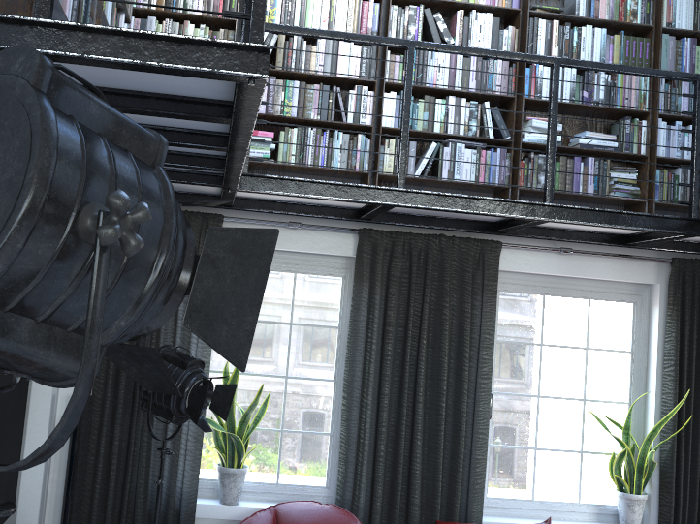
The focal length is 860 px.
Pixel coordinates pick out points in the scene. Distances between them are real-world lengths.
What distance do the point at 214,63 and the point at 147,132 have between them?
4.07 ft

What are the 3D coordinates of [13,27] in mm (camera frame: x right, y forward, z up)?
(-897, 2219, 624)

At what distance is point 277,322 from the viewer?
18.3 ft

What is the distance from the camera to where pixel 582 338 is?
5.92 m

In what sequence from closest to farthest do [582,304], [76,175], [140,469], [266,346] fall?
[76,175] < [140,469] < [266,346] < [582,304]

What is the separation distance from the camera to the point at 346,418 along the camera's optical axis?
17.8ft

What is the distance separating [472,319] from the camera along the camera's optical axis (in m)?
5.58

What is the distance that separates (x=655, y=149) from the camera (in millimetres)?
5612

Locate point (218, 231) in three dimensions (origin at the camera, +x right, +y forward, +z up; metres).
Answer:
(-0.18, 1.18, 0.04)

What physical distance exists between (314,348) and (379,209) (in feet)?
3.80

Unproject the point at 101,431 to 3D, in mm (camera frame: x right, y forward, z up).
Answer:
(-1486, 5098, -1014)

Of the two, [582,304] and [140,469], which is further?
[582,304]

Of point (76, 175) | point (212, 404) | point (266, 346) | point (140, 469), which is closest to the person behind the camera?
point (76, 175)

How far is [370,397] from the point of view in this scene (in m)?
5.39

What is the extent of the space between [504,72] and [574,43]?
0.51 m

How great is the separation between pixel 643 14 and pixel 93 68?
167 inches

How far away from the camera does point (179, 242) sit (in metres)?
1.12

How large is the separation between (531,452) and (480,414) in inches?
23.0

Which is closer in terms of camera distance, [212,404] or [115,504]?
[212,404]

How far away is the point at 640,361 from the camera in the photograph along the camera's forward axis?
5961 mm

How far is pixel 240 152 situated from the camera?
3.42 metres

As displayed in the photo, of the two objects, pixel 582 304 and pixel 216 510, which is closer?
pixel 216 510

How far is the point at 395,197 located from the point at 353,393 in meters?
1.41
